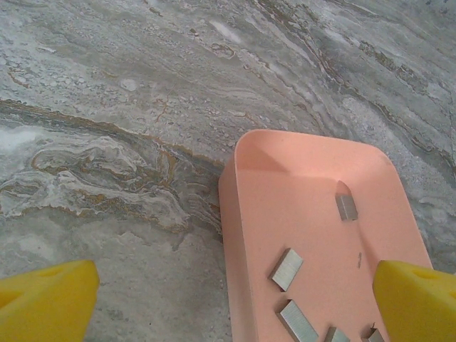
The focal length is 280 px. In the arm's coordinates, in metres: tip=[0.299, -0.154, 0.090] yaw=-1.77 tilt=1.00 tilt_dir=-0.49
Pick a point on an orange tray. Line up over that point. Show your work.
Orange tray: at (282, 179)
Going straight down, the gripper lands at: (179, 293)
Offset right in the image ≈ 0.069 m
Offset up in the image ≈ 0.080 m
Image right, in the arm's axes = (cos(yaw), sin(yaw)) = (cos(-1.77), sin(-1.77)) = (-0.198, -0.980)
Image up, in the arm's axes = (-sin(yaw), cos(yaw)) = (0.980, -0.198)
Move = offset right × image right + offset up × image up = 0.069 × (-0.198, -0.980) + 0.080 × (0.980, -0.198) = (0.065, -0.083) m
New position = tip + move = (0.299, -0.154) + (0.065, -0.083) = (0.364, -0.237) m
Length of the move = √(0.065² + (-0.083)²) = 0.105 m
Lined up before moving (within 0.02 m)? 0.105 ≥ 0.02, so no
